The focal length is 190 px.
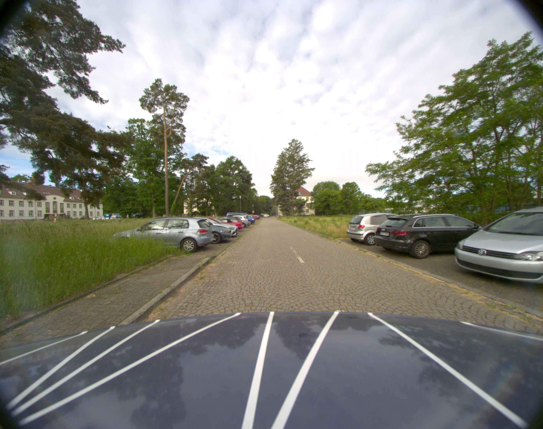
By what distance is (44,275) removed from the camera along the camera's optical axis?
3385 millimetres

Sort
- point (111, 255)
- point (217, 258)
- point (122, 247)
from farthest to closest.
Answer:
point (217, 258) > point (122, 247) > point (111, 255)

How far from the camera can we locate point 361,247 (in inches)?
363

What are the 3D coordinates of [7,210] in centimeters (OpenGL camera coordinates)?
(-9781, 232, -7028)

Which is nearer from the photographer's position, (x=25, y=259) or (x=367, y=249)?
(x=25, y=259)

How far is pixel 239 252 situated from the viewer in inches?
344

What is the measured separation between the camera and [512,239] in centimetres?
420

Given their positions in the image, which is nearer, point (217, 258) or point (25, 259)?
point (25, 259)

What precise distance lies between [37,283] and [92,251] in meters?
1.98

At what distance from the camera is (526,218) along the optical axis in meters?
4.52

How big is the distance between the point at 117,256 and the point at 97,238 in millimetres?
661

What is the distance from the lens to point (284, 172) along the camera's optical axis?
71.5 meters

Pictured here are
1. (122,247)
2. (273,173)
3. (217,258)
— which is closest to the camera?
(122,247)

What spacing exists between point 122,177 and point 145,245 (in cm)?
443

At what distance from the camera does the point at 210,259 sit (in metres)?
7.33

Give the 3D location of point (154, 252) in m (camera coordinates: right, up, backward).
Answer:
(-3.58, -1.08, -5.81)

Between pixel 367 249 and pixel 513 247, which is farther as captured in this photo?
pixel 367 249

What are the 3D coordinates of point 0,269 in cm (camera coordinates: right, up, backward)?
(-466, -90, -327)

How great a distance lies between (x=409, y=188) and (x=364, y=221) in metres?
4.75

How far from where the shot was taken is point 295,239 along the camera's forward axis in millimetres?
12073

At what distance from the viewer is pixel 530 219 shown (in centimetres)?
450

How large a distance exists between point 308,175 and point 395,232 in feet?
206

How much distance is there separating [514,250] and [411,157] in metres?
12.1
